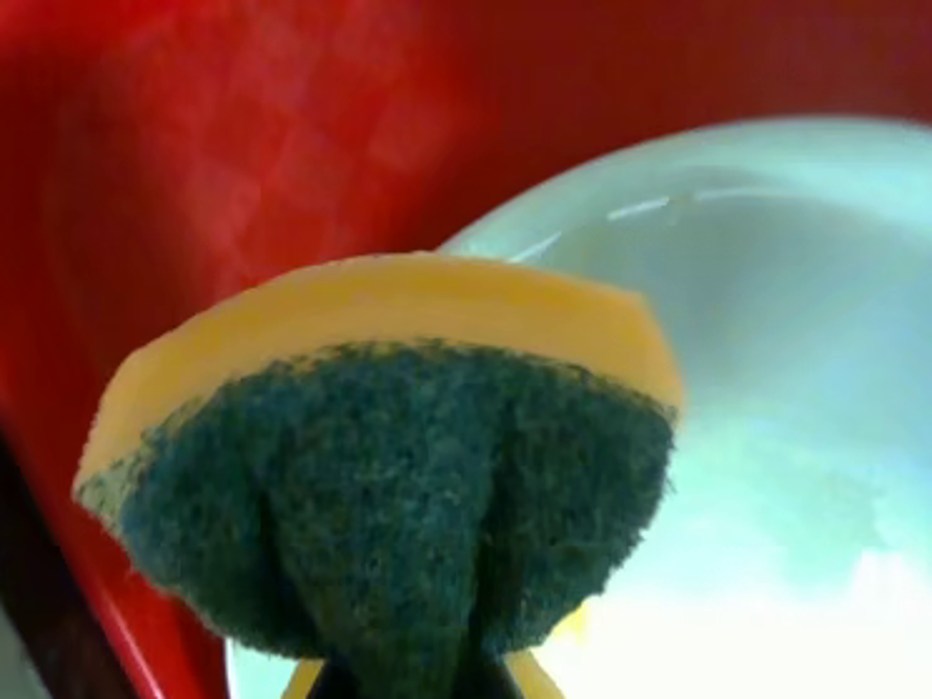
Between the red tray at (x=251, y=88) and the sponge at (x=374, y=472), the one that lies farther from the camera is the red tray.
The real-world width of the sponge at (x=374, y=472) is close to 4.0 centimetres.
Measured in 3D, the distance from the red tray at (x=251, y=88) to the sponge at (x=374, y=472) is 9.6 centimetres.
